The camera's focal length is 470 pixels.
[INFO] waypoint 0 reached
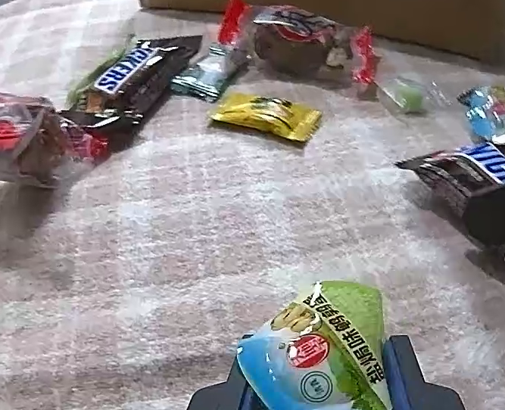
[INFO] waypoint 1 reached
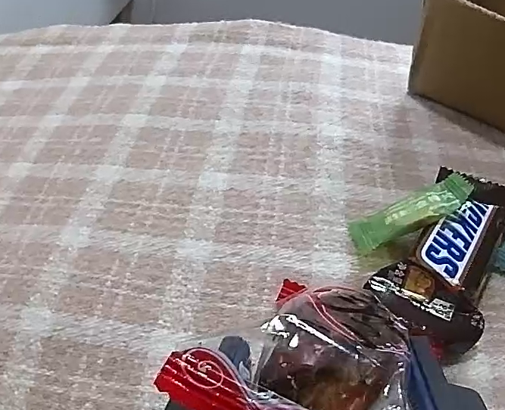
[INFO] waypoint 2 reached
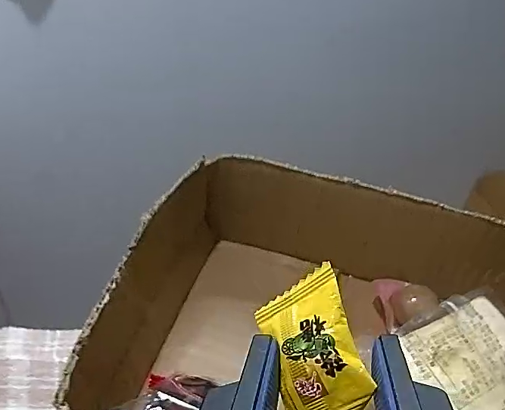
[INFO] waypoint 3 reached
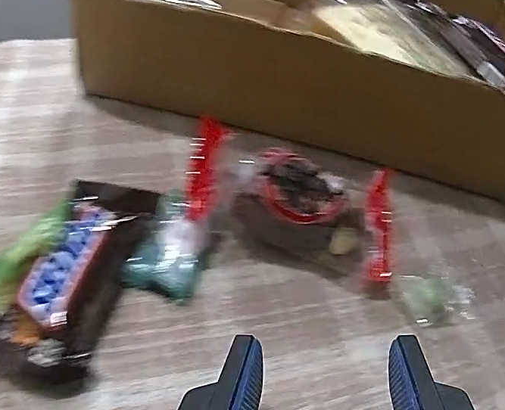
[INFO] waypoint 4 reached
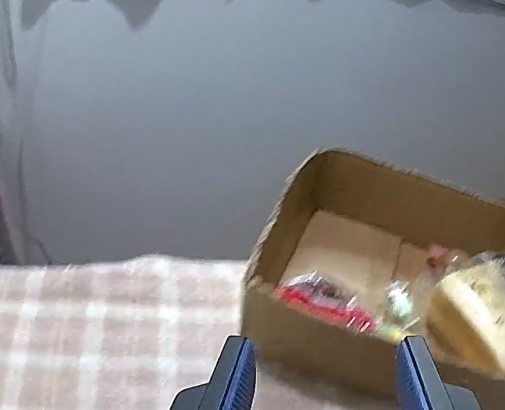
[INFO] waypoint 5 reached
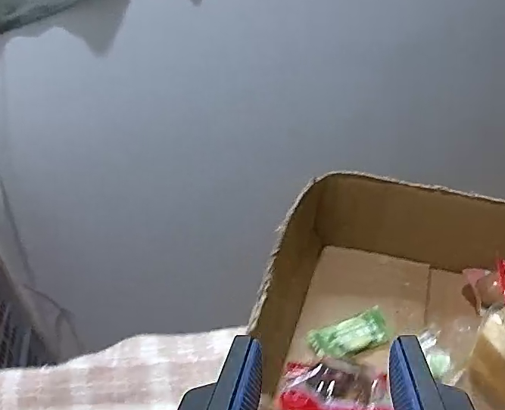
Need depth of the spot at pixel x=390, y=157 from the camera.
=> Around 29.1 inches.
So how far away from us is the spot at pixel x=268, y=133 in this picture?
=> Roughly 26.5 inches from the viewpoint.
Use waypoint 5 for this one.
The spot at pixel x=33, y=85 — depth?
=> Estimated at 22.2 inches.
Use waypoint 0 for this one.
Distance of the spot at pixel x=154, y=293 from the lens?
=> 5.6 inches or so.
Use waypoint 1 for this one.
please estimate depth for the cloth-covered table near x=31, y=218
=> 7.1 inches or so.
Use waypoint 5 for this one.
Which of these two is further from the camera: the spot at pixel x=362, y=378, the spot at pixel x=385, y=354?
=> The farther one is the spot at pixel x=385, y=354.
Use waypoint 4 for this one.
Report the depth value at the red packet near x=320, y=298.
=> Close to 9.5 inches.
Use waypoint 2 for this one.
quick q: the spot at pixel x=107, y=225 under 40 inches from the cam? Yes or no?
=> yes
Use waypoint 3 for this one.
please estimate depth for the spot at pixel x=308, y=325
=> The depth is 6.5 inches.
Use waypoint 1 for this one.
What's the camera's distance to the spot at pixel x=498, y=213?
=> Estimated at 6.3 inches.
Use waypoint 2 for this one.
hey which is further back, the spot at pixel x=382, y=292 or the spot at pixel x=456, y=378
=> That would be the spot at pixel x=382, y=292.
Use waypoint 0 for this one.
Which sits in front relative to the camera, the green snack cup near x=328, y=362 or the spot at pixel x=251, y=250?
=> The green snack cup near x=328, y=362 is nearer.
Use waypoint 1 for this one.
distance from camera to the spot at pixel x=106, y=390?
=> That's 5.1 inches.
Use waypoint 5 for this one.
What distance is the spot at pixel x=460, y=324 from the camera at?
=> 10.7 inches or so.
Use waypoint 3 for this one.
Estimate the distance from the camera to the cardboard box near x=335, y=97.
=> It's 8.0 inches away.
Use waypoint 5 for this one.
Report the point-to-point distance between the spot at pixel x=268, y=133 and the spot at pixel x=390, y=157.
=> Best guess: 8.4 inches.
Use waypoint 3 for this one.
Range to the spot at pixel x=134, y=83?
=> About 9.0 inches.
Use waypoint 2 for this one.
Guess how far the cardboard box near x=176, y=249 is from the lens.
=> Estimated at 9.7 inches.
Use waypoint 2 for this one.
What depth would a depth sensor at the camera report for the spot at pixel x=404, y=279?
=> Roughly 10.5 inches from the viewpoint.
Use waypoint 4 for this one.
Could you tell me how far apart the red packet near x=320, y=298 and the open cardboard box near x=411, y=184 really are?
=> 6.3 inches
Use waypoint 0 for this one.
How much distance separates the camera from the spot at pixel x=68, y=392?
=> 4.7 inches from the camera.
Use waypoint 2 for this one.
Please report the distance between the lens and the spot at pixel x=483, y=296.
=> The camera is 8.5 inches from the spot at pixel x=483, y=296.
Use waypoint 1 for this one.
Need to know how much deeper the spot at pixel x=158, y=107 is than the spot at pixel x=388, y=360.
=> Depth difference is 5.3 inches.
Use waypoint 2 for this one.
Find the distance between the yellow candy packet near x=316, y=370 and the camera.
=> Maybe 4.5 inches.
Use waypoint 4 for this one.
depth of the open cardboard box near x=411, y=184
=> Looks like 14.1 inches.
